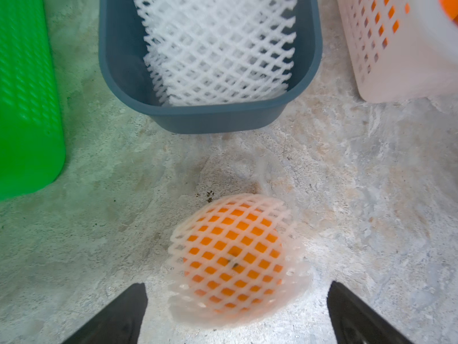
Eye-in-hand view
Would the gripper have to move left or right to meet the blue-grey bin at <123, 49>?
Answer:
left
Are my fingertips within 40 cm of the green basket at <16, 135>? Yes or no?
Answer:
Yes.
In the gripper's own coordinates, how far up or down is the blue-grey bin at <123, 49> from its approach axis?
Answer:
Up 10.6 cm.
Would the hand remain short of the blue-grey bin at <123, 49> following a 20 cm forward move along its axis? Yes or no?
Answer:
No.
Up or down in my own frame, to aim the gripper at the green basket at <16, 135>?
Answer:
Up.
